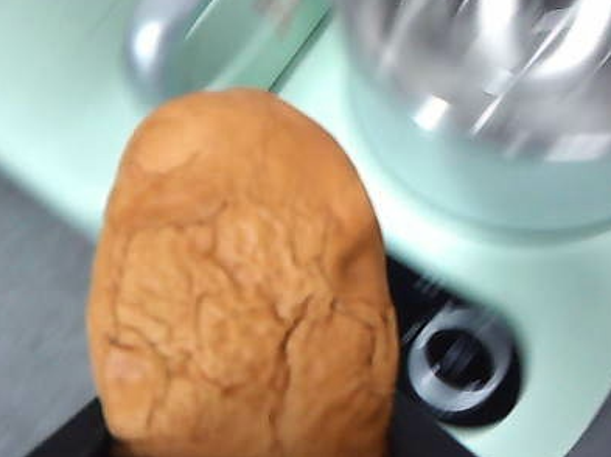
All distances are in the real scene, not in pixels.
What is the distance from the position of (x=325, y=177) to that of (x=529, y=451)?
19.9 centimetres

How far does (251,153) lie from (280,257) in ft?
0.06

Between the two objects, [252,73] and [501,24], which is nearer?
[501,24]

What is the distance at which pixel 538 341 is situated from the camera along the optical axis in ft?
0.92

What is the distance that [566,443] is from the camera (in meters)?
0.27

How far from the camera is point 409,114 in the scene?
22.8 cm

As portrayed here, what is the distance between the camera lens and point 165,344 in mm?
99

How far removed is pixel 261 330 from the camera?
9.9 centimetres

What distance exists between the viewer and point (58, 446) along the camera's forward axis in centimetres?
9.4

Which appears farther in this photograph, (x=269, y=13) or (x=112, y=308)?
(x=269, y=13)

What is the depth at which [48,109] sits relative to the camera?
0.994 feet

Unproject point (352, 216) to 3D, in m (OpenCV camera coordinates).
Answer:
(0.007, -0.002, 0.109)

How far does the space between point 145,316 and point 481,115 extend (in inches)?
5.82

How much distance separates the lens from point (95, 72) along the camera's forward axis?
305mm

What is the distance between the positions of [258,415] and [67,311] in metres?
0.29

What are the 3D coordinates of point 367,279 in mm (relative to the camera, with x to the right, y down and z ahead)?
(9, 8, 108)

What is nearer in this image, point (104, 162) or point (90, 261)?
point (104, 162)

